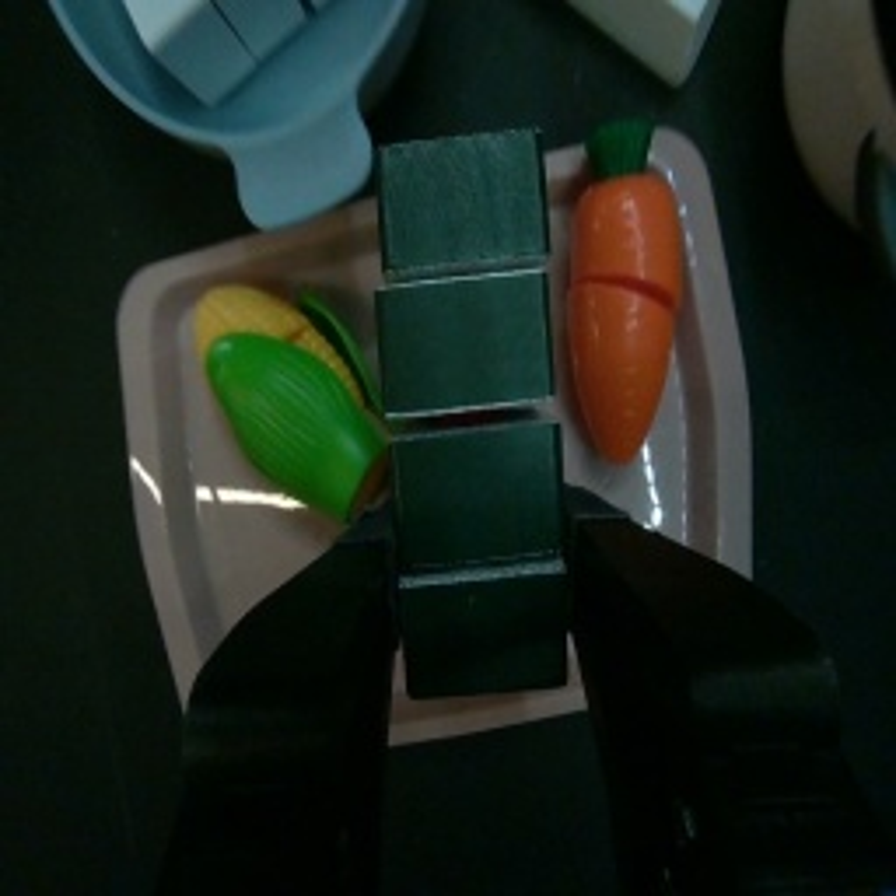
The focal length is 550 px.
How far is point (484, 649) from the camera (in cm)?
11.2
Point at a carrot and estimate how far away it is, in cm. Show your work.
Location: (628, 267)
Edges: (568, 292), (680, 292)
Size in pixels = 680 - 568 = 112 px
Physical size ~ 3.5 cm
Depth = focal length * physical size / size in pixels = 550 * 3.5 / 112 = 17.2 cm
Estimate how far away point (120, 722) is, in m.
0.221
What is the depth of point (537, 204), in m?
0.113
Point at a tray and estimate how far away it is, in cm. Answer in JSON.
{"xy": [215, 540], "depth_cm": 21.4}
